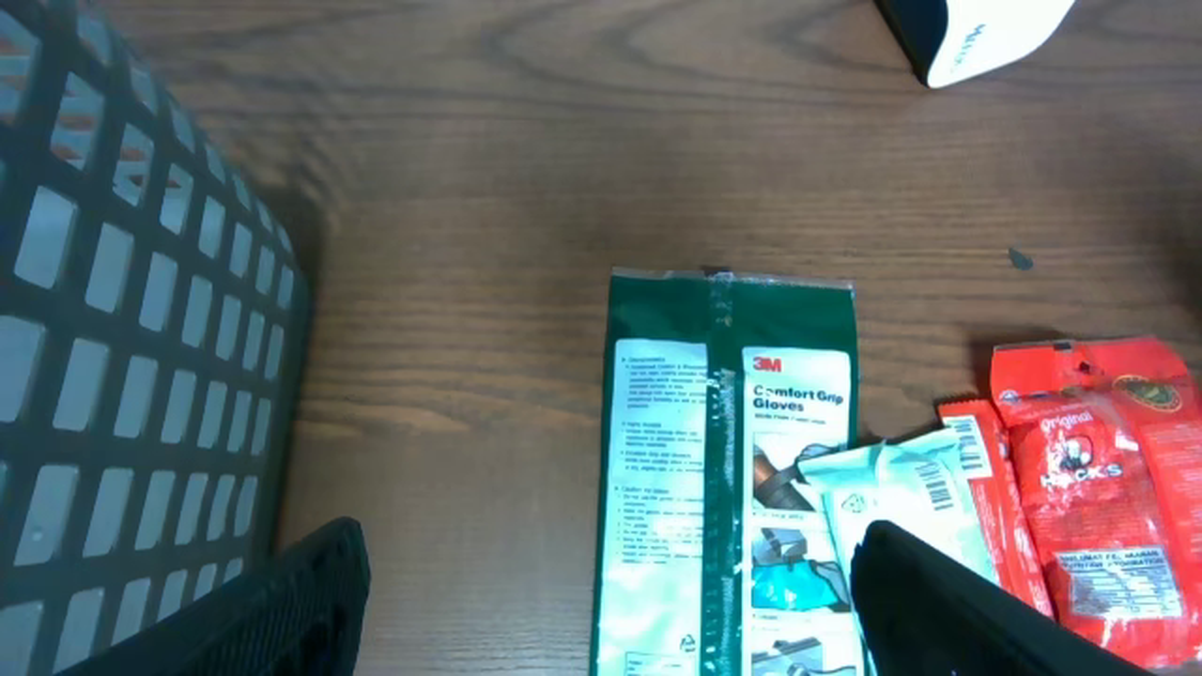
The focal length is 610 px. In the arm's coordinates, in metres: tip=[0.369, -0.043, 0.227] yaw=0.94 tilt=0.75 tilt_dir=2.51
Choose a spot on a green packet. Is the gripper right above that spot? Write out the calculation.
Green packet: pixel (724, 468)
Going straight down, the gripper lands at: (603, 530)
Offset right in the picture ≈ 0.062 m
Offset up in the picture ≈ 0.032 m
Picture right, in the arm's axes = (cos(yaw), sin(yaw)) = (cos(0.94), sin(0.94)) = (0.590, 0.808)
Picture up, in the arm's axes = (-sin(yaw), cos(yaw)) = (-0.808, 0.590)
Move = offset right × picture right + offset up × picture up = 0.062 × (0.590, 0.808) + 0.032 × (-0.808, 0.590) = (0.011, 0.069) m
Target = tip + move = (0.369, -0.043) + (0.011, 0.069) = (0.380, 0.026) m
Length of the move = √(0.011² + 0.069²) = 0.070 m
Lined up (within 0.02 m)? 0.070 ≥ 0.02, so no
